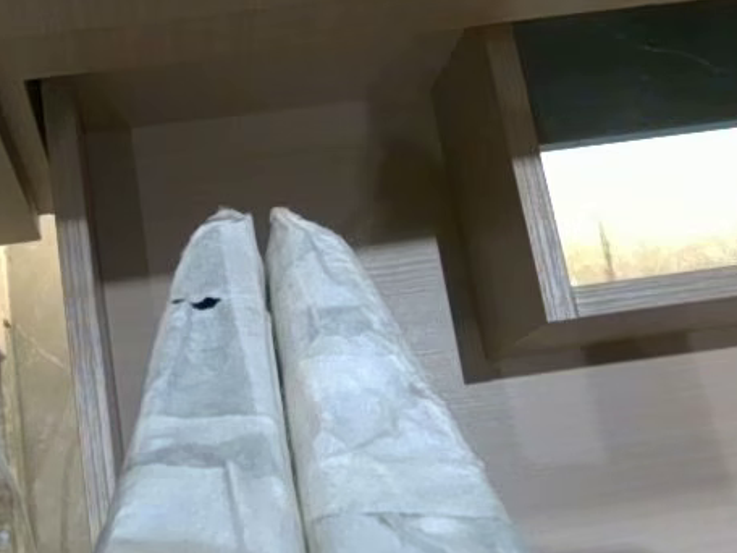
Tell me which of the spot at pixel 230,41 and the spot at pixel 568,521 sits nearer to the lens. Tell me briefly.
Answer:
The spot at pixel 230,41, I think.
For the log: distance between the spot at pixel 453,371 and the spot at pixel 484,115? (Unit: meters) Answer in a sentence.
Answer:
They're about 0.17 m apart.
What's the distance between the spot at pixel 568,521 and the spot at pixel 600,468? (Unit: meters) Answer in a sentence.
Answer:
It comes to 0.04 m.
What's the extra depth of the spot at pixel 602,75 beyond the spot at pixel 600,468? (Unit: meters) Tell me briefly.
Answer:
Just about 0.13 m.
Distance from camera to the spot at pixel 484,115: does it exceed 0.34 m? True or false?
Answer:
True
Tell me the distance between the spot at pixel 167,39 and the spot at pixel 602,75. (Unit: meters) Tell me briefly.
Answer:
Around 0.41 m, point to point.
